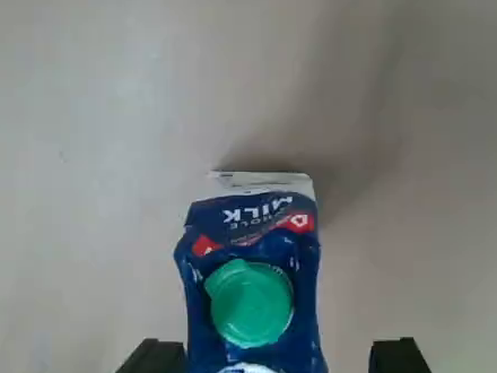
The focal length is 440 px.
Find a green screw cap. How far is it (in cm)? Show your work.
Position in the image: (250, 304)
Opposite edges: (241, 259), (261, 346)
Size in pixels = √((261 - 241)² + (346 - 259)²) = 89 px
Actual size ≈ 3.5 cm
Depth = focal length × actual size / size in pixels = 440 × 3.5 / 89 = 17.3 cm
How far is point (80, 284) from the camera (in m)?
0.36
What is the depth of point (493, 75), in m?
0.34
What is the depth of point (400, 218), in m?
0.37
